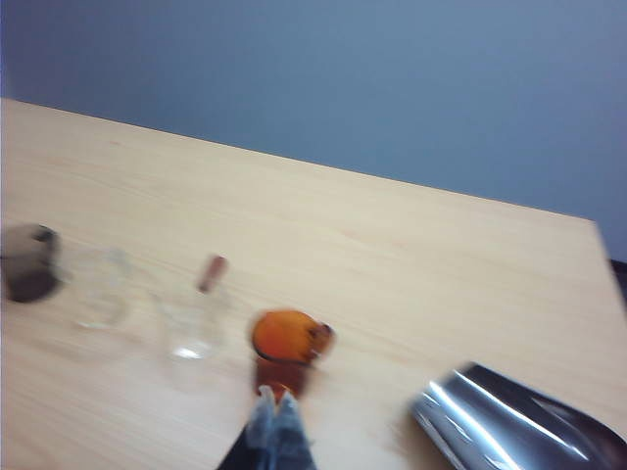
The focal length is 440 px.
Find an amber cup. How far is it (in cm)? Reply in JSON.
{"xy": [288, 338], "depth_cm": 38.6}
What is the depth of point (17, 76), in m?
0.89
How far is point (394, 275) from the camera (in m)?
0.54
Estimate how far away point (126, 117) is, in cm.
85.8
